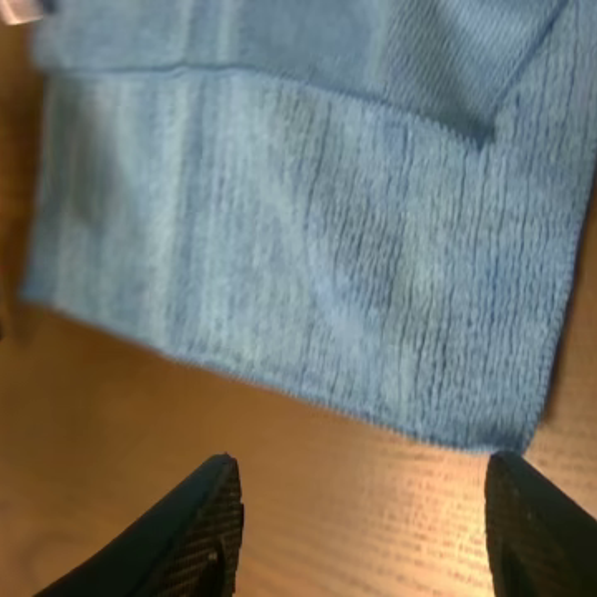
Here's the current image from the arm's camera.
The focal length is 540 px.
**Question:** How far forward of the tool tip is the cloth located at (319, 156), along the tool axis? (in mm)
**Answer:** About 144 mm along the axis.

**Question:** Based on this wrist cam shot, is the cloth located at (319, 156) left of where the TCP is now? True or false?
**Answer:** true

